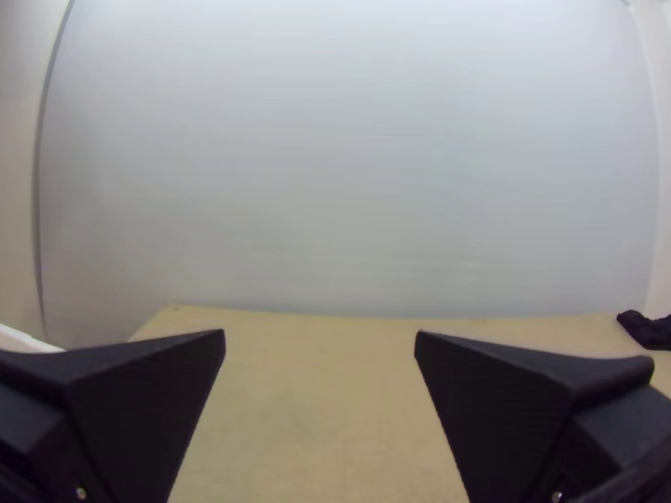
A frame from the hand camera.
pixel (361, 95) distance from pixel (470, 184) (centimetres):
27.1
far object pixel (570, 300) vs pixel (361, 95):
pixel (570, 300)
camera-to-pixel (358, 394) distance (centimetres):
30.2
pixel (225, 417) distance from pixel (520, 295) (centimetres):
67.7
